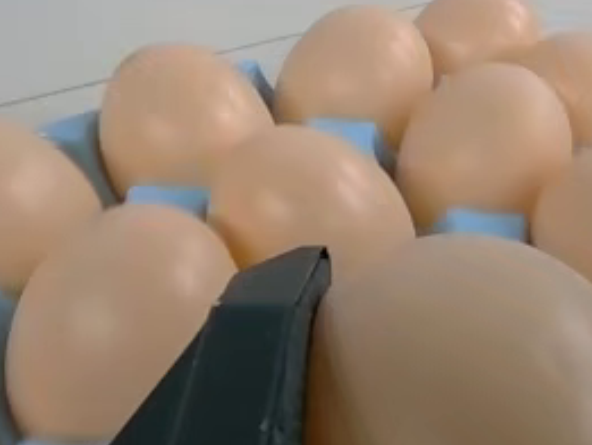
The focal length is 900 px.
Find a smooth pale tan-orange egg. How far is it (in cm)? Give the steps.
Pixel: (110, 312)
Edges: (19, 423), (189, 213)
Apparent size = sqrt((189 - 19)^2 + (423 - 213)^2) = 270 px
Real size: about 4.6 cm
Distance from the camera = focal length * real size / apparent size = 900 * 4.6 / 270 = 15.3 cm
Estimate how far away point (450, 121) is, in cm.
20.8
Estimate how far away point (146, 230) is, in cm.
15.8
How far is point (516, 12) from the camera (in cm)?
25.9
